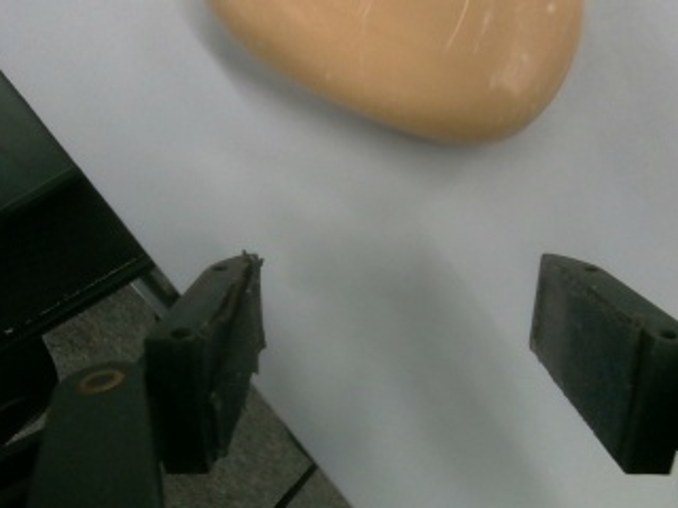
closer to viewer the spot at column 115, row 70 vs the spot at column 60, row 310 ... The spot at column 115, row 70.
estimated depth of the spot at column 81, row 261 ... 253 millimeters.
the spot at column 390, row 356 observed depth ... 156 millimeters.
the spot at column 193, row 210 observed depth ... 144 millimeters.
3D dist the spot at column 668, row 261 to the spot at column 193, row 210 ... 163 millimeters.
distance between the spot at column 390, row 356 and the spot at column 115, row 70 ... 123 millimeters.
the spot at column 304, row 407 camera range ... 157 millimeters.
